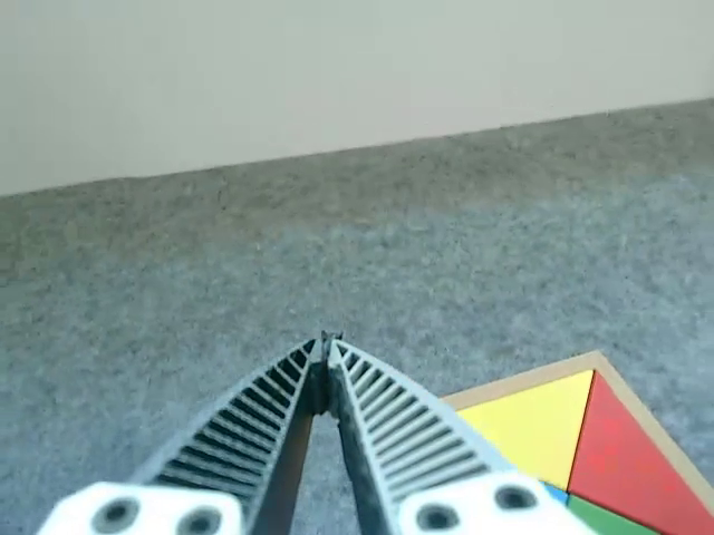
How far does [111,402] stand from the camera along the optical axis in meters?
0.270

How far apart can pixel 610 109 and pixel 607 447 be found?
36.9 centimetres

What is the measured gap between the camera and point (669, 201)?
0.373 metres

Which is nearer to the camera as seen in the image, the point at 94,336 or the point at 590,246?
the point at 94,336

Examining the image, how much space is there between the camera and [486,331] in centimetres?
29.1

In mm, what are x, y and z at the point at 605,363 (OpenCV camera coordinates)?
(129, 49, 263)

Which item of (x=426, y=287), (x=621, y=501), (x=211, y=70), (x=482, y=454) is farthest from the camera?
(x=211, y=70)

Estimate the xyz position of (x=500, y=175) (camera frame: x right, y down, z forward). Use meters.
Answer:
(0.117, -0.076, 0.411)

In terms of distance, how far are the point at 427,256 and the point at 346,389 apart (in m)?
0.243

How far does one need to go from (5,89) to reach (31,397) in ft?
0.792

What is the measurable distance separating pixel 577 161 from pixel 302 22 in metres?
0.246

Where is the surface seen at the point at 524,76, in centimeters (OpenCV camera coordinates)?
(14.7, -16.9, 44.2)

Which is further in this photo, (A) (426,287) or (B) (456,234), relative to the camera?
(B) (456,234)

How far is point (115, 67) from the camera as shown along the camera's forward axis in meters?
0.378

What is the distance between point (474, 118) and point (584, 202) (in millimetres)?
135

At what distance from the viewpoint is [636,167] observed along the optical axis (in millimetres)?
408

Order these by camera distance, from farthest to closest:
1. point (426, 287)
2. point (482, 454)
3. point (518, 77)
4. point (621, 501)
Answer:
point (518, 77) → point (426, 287) → point (621, 501) → point (482, 454)

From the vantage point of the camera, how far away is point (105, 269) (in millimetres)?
351

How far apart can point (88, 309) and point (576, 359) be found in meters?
0.294

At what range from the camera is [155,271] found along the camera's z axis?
347mm

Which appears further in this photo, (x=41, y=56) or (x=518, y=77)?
(x=518, y=77)

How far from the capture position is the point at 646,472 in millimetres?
219

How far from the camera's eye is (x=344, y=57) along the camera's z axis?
1.325 feet
